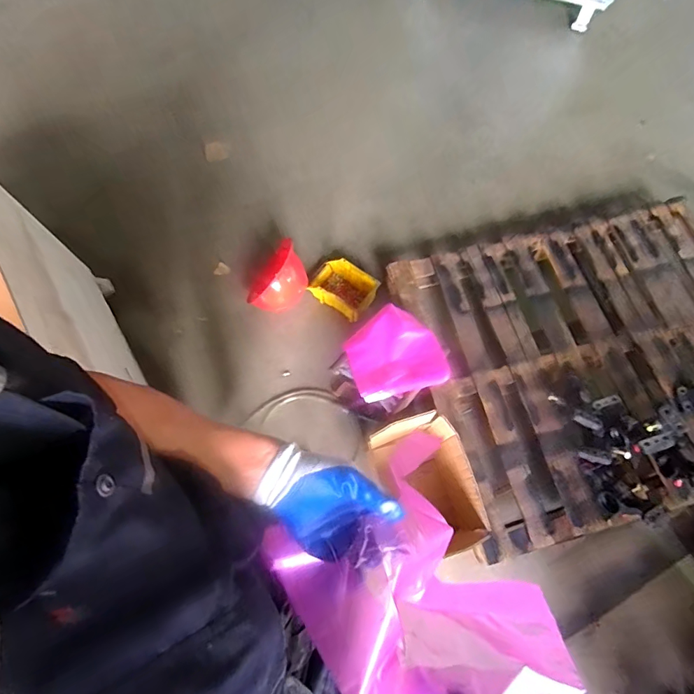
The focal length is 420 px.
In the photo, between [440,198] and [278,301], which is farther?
[440,198]

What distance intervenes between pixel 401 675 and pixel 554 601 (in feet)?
3.698

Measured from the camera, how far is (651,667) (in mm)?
1225

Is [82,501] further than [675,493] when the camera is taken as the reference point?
No

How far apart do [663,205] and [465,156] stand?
0.826 metres

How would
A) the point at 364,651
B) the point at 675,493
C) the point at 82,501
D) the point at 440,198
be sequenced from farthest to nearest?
the point at 440,198
the point at 675,493
the point at 364,651
the point at 82,501

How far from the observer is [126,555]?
0.237 meters

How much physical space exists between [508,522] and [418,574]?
0.974 metres

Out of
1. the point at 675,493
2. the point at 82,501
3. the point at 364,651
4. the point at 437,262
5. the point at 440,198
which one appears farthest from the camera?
the point at 440,198

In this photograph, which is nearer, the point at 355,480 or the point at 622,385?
the point at 355,480

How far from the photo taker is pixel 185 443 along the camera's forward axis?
40.8cm

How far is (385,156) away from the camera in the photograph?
198.8 centimetres

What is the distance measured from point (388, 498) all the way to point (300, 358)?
116.4 cm

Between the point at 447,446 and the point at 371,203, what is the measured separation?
1.164m

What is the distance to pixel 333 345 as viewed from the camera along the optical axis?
1.560 m

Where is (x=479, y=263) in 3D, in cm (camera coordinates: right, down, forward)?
(48.5, -30.6, 154.5)

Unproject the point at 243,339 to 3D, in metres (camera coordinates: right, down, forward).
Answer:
(-0.396, -0.028, 1.609)

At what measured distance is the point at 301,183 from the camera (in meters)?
1.928

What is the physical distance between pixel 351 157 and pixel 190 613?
2022 mm

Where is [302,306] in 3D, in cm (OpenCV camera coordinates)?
(-17.1, -15.7, 162.1)

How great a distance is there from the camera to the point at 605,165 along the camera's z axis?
1.859 m

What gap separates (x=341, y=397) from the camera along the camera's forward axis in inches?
57.77

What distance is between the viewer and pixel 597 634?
122.3 cm
